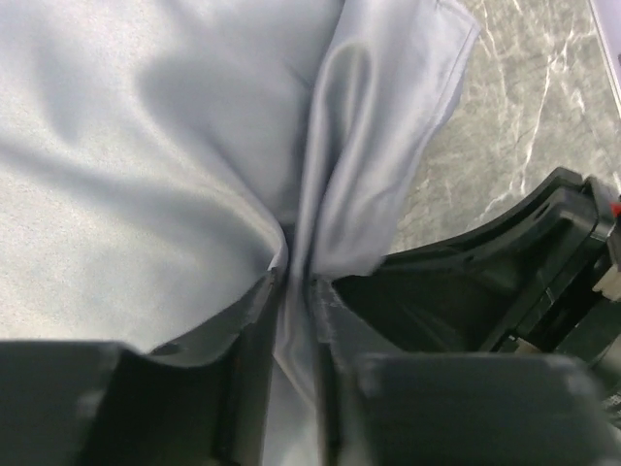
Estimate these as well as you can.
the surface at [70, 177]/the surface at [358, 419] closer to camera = surface at [358, 419]
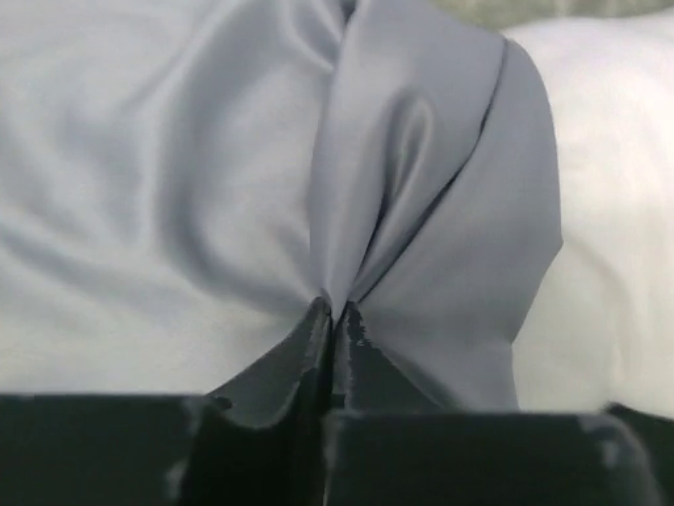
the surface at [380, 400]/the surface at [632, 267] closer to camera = surface at [380, 400]
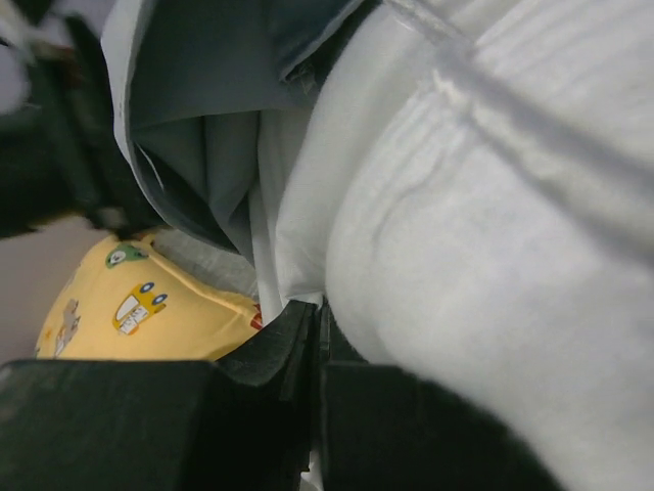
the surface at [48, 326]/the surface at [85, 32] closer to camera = surface at [85, 32]
